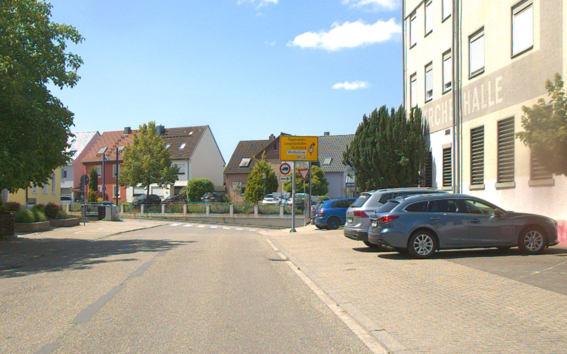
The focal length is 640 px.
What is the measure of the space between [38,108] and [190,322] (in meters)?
15.1

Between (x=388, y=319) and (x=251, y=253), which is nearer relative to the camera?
(x=388, y=319)

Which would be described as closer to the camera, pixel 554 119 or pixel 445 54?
pixel 554 119

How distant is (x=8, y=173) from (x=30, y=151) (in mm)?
1778

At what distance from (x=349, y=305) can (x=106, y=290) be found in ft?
13.8

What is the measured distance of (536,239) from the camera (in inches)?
620

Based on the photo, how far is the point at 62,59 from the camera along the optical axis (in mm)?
23163

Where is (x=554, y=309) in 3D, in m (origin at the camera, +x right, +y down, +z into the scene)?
(3.59, 1.68, 8.59)

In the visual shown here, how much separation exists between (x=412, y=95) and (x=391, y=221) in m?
17.9

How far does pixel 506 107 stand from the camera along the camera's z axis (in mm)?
21531

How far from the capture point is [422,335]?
7133 millimetres

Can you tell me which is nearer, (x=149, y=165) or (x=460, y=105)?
(x=460, y=105)

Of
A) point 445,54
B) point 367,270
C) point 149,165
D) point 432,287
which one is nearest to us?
point 432,287

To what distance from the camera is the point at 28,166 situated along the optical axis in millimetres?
21851

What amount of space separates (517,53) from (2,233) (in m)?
19.4

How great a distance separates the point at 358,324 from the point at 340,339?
100cm

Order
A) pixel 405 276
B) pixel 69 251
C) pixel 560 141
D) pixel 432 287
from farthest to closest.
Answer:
pixel 69 251 > pixel 560 141 > pixel 405 276 > pixel 432 287

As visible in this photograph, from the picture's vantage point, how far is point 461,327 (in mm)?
7522

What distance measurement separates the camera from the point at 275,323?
8.05m

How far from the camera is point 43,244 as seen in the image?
23109 mm

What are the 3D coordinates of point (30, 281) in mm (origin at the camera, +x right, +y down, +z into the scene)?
(-4961, 1951, 12501)

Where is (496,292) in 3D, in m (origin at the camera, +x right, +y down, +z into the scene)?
(3.32, 1.72, 10.06)

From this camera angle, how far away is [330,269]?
13.9 metres
